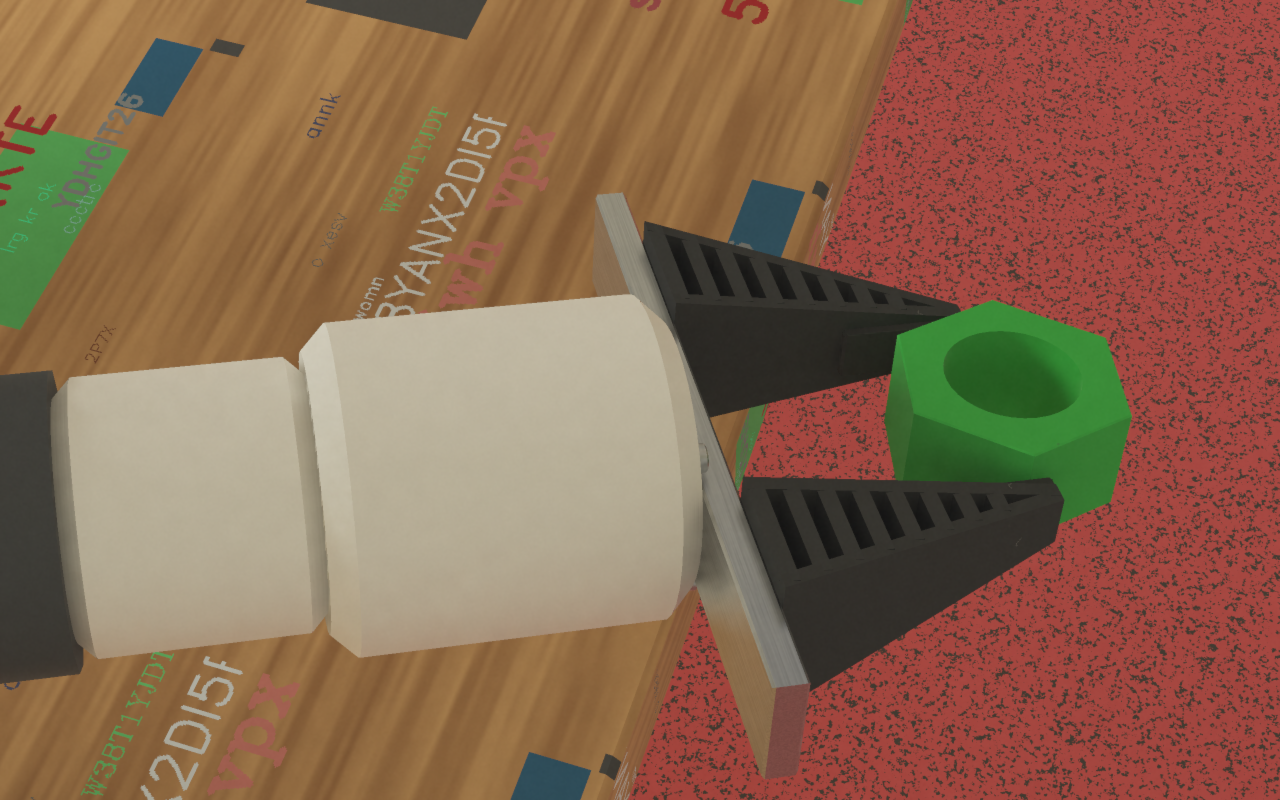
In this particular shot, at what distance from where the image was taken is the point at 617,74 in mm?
591

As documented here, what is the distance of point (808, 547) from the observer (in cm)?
34.1

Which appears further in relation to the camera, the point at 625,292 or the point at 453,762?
the point at 453,762

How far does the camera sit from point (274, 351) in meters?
0.539

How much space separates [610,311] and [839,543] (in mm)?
56

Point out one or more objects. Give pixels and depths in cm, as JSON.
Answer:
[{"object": "nut", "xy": [1014, 383], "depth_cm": 40.0}]

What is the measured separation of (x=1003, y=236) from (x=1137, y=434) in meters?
0.166

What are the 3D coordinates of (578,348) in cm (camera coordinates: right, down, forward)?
(-1.0, -0.8, 35.4)

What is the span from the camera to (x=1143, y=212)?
138.2 cm

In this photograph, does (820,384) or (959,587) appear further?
(820,384)

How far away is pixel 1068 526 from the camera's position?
1249mm

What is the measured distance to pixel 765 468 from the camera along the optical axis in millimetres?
1276

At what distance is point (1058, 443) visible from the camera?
1.211 ft

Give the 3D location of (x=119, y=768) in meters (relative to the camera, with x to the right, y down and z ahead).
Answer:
(-0.115, 0.081, 0.475)

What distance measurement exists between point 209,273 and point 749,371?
0.203m

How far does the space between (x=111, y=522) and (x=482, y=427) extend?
0.196 ft

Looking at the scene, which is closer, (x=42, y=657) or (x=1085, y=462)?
(x=42, y=657)

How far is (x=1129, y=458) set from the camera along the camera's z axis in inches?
50.21
